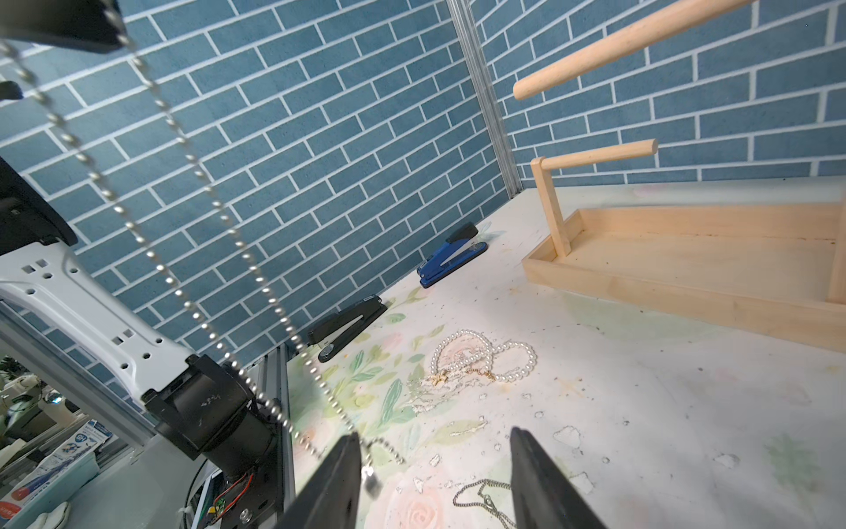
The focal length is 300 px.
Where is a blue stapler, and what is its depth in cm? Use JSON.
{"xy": [459, 250], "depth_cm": 60.7}
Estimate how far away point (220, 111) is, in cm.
55.7
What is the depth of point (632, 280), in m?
0.327
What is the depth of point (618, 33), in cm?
23.2
